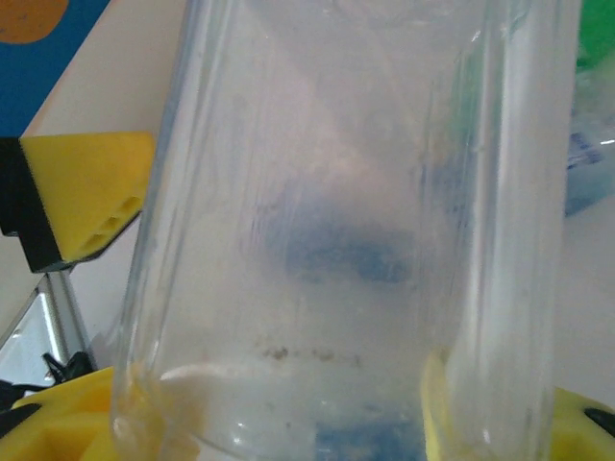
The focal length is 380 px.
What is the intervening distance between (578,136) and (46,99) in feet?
1.87

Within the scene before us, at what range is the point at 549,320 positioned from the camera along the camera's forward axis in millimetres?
200

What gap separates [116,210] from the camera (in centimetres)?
16.4

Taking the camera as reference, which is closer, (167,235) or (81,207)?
(167,235)

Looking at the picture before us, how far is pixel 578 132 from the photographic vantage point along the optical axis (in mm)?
175

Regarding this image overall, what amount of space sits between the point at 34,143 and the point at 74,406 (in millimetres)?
144

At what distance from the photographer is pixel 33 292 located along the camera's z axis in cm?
59.5

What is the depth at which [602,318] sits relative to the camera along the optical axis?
191mm

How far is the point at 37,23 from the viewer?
0.44 meters

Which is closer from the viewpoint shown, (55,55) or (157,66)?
(55,55)

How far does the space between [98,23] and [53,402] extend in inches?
21.86

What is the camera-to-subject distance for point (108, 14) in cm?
48.0

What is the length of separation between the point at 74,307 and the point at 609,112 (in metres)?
0.59

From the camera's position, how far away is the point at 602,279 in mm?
196

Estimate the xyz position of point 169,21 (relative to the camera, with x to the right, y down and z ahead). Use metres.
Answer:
(-0.191, -0.293, 0.524)

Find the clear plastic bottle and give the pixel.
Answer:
(356, 240)

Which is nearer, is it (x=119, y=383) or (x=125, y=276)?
(x=119, y=383)

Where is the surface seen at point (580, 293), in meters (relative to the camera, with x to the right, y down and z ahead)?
(0.147, 0.034, 0.199)
